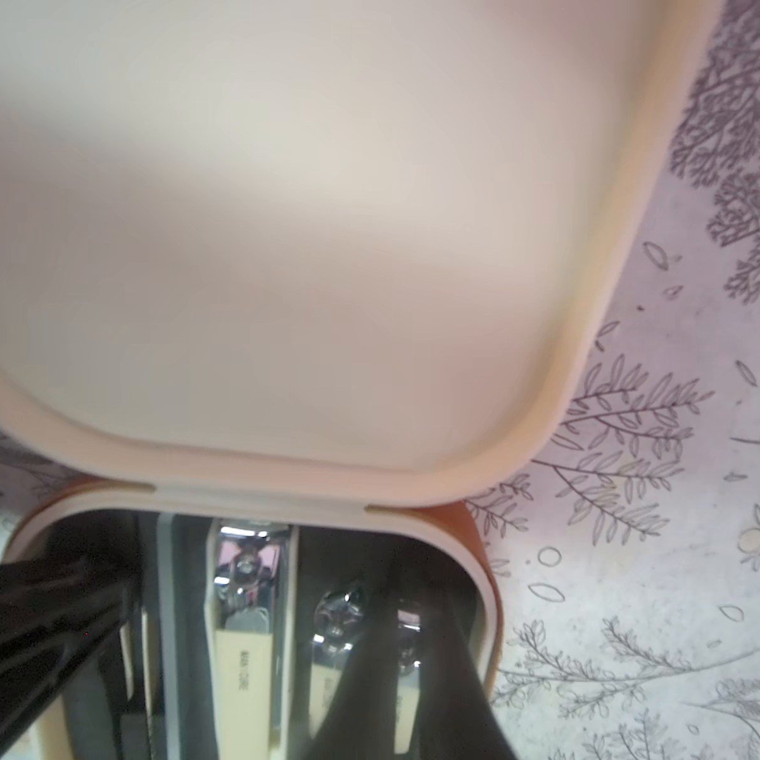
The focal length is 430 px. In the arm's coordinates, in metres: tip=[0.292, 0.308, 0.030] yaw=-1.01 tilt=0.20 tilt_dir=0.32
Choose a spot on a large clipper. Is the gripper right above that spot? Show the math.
Large clipper: at (249, 626)
Where the gripper would land: (404, 558)
Error right in the image ≈ -0.036 m
Error up in the image ≈ -0.005 m
Image right, in the arm's axes = (cos(yaw), sin(yaw)) = (cos(-1.01), sin(-1.01)) = (0.532, -0.847)
Image up, in the arm's axes = (-sin(yaw), cos(yaw)) = (0.847, 0.532)
Move = error right × image right + error up × image up = -0.036 × (0.532, -0.847) + (-0.005) × (0.847, 0.532) = (-0.023, 0.028) m
New position = tip + move = (0.292, 0.308) + (-0.023, 0.028) = (0.269, 0.336) m
Distance to move = √((-0.023)² + 0.028²) = 0.036 m
Lined up (within 0.02 m)? 0.036 ≥ 0.02, so no
